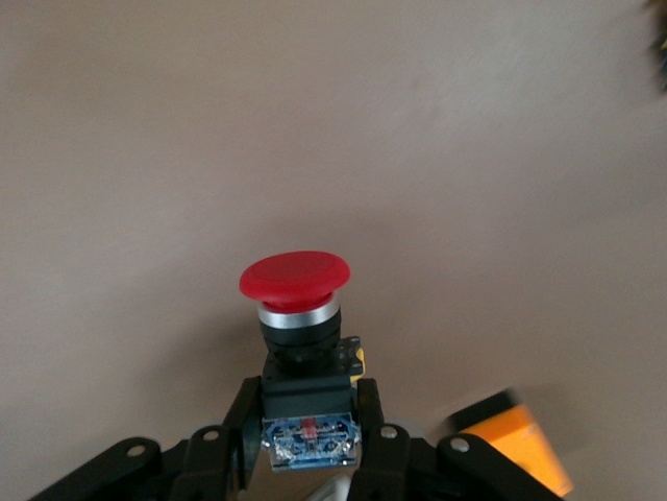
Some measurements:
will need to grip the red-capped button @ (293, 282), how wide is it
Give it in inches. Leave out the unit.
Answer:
1.4
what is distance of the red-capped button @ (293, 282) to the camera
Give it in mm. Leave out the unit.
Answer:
132
